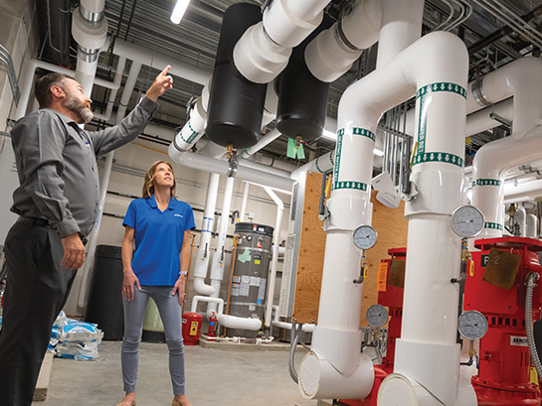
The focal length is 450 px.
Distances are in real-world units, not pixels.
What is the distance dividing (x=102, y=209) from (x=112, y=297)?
1.96 metres

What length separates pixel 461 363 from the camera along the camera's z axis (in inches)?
116

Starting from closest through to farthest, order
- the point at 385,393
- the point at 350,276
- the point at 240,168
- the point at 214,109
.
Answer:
the point at 385,393 → the point at 350,276 → the point at 214,109 → the point at 240,168

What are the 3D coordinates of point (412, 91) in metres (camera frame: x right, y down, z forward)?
(0.93, -0.73, 2.84)

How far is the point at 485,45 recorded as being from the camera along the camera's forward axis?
4108 millimetres

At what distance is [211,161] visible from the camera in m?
7.27

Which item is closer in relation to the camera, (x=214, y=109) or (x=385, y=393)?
(x=385, y=393)

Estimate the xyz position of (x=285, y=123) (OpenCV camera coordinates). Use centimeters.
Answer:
(14, -66, 377)

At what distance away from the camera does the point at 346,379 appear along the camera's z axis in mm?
2806

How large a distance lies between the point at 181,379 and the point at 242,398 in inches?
27.5

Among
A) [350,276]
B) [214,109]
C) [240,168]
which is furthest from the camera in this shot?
[240,168]

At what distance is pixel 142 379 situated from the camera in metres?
3.77

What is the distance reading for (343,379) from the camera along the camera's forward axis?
280 centimetres

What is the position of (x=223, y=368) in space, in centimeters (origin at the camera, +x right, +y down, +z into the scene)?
(-46, 167, 467)

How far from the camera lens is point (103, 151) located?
241cm

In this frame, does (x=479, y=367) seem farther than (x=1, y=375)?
Yes

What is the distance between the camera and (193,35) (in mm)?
5316

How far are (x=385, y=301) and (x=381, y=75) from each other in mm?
1645

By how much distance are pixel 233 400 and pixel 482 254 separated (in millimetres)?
1993

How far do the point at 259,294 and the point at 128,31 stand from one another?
4.25 metres

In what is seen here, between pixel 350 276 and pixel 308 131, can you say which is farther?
pixel 308 131

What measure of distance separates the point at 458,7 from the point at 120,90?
18.8 ft

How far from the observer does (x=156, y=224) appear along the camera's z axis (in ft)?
9.56
